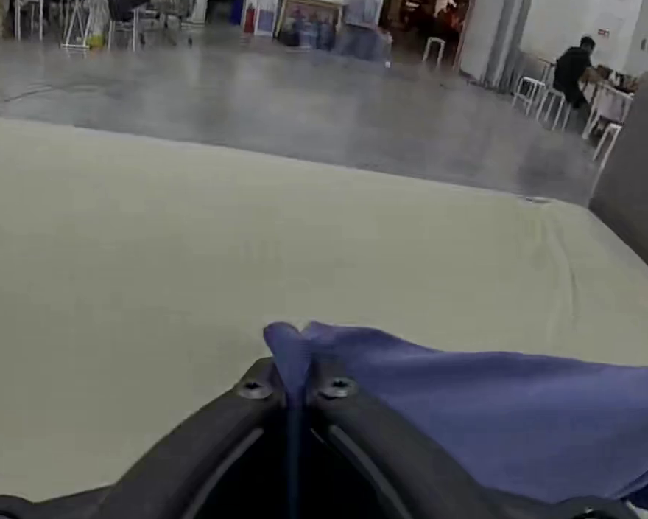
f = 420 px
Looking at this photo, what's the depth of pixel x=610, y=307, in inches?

Roughly 31.9 in from the viewpoint.

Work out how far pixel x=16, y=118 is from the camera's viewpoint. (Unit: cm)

It's about 205.1 cm away.

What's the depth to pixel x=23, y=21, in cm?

It's about 363.3 cm away.

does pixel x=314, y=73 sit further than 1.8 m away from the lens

yes

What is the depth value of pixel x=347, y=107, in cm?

I'd estimate 353.0 cm.

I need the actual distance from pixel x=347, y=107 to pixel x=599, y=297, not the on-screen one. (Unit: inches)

About 121.5 in.

